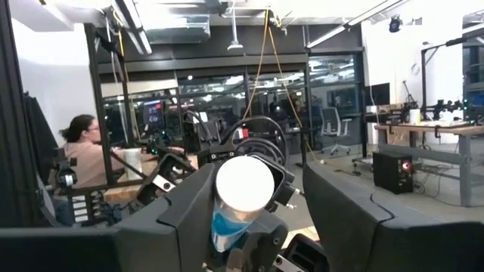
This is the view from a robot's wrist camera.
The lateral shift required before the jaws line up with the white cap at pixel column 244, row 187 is one centimetre left.
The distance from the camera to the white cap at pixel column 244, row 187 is nine centimetres.
